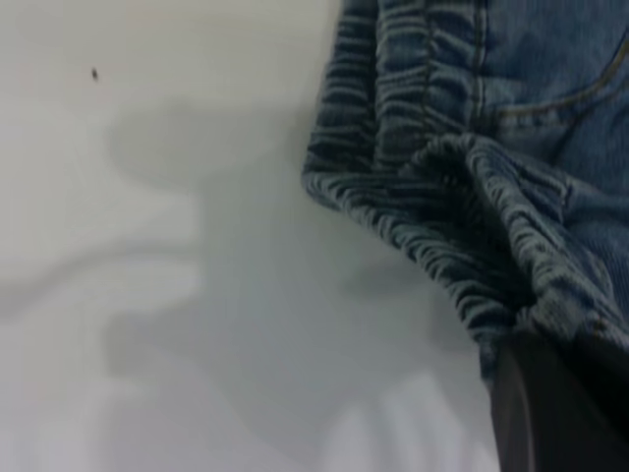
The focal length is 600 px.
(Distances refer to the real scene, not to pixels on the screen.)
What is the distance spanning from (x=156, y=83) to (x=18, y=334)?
147mm

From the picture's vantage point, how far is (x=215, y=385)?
12.64 inches

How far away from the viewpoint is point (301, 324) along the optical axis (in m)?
0.331

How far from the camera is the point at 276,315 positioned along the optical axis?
0.329 metres

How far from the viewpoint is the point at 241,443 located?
32.2 cm

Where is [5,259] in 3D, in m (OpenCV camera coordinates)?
(-0.156, 0.008, 0.302)

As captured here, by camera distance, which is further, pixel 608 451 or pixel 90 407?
pixel 90 407

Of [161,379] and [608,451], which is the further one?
[161,379]

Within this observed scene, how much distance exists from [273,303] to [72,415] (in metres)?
0.115

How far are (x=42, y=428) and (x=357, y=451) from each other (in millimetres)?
162

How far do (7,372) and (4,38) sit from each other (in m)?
0.167

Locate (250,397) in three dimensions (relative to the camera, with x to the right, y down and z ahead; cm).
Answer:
(-3.8, 8.4, 32.5)

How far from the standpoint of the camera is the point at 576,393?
108 mm

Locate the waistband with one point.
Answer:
(461, 206)

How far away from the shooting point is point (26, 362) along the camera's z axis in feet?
0.986

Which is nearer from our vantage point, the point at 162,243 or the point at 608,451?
the point at 608,451

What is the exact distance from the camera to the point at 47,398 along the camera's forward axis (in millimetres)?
302

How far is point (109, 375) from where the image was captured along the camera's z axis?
0.310 meters
